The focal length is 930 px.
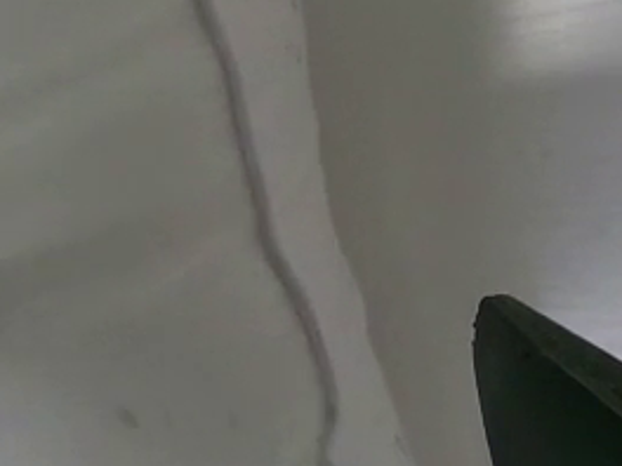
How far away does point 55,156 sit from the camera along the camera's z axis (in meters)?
0.15

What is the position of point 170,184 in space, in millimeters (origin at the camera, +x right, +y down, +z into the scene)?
(-24, -8, 159)

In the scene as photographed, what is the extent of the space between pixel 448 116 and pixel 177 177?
0.11 meters

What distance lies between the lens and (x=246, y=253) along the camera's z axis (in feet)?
0.55

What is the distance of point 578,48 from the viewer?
229mm

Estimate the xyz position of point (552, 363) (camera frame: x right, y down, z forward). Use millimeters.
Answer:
(29, 16, 116)

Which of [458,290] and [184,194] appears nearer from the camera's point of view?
[184,194]

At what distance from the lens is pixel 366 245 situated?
273mm

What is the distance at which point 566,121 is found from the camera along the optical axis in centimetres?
23.6

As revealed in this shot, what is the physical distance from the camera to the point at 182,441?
16.3 cm

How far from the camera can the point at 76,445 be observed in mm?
158

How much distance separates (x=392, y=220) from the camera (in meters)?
0.27

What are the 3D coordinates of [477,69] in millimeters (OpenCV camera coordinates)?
(42, -42, 242)

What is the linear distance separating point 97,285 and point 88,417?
0.02 m

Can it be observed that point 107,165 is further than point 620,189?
No

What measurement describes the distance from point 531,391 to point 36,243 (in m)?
0.08

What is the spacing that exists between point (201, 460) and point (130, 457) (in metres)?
0.01

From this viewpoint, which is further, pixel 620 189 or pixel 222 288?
pixel 620 189

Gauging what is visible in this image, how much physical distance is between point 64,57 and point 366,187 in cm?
13.1

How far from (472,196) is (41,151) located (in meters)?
0.14

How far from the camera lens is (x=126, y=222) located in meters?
0.16
